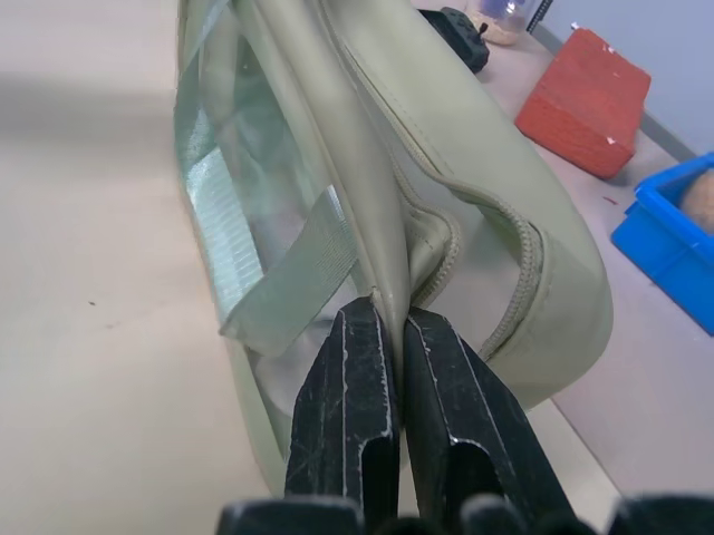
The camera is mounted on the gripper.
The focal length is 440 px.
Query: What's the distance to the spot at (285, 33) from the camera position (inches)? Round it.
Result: 5in
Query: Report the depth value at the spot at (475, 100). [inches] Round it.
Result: 5in
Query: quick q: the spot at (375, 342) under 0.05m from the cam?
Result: No
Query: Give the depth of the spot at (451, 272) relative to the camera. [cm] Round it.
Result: 10cm
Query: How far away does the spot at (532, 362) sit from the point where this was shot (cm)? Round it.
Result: 10cm
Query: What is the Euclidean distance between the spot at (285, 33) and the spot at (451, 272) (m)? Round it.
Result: 0.08m
